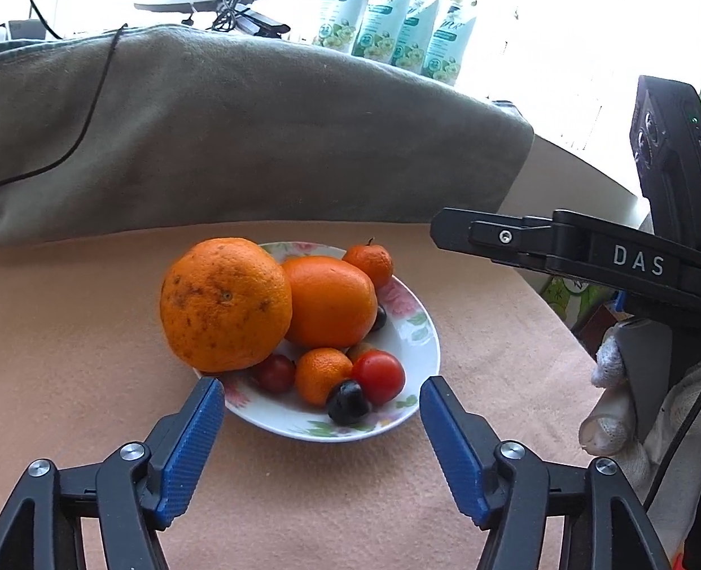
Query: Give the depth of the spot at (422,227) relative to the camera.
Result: roughly 43.0 centimeters
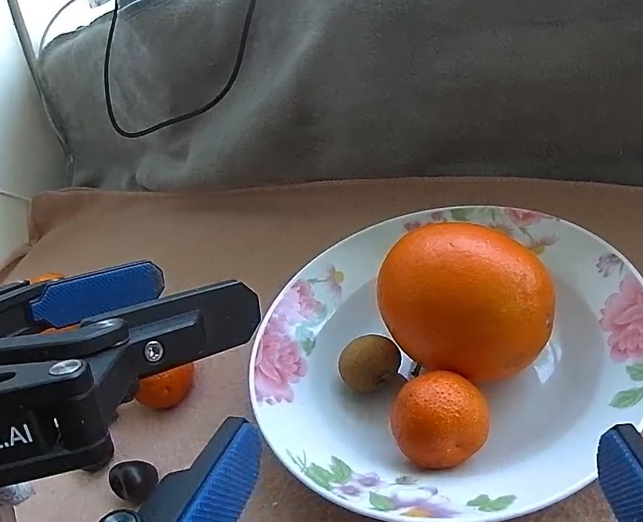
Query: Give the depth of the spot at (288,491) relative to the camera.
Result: roughly 18.6 centimeters
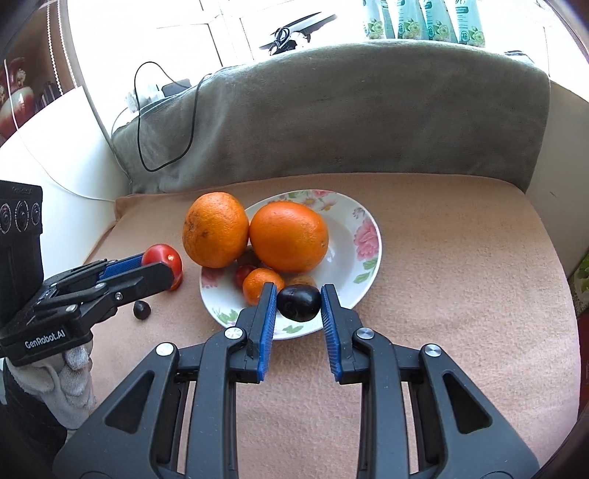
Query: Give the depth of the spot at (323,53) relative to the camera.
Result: roughly 19.0 centimeters
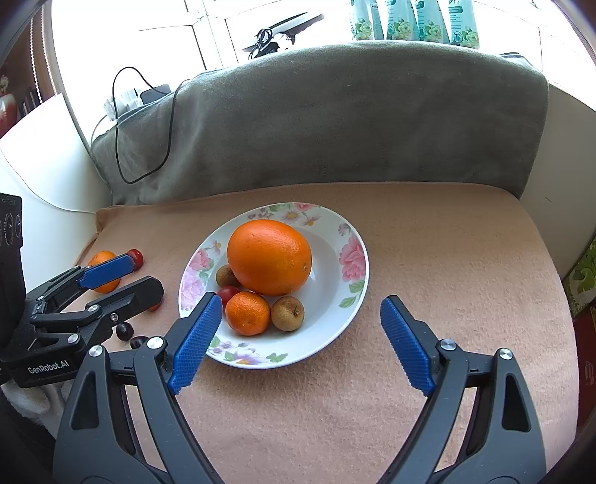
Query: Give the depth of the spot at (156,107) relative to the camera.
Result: roughly 25.4 centimeters
